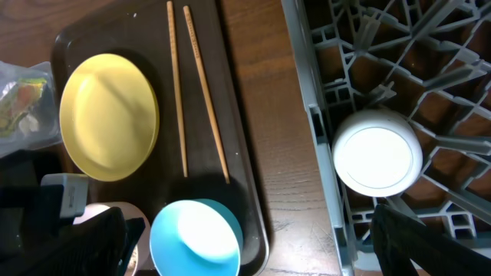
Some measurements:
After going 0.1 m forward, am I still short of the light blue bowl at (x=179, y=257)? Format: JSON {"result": true}
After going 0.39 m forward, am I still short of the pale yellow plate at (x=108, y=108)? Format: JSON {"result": false}
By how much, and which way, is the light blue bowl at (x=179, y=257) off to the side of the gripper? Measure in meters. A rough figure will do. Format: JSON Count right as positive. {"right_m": -0.09}
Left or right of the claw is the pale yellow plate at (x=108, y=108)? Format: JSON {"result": "left"}
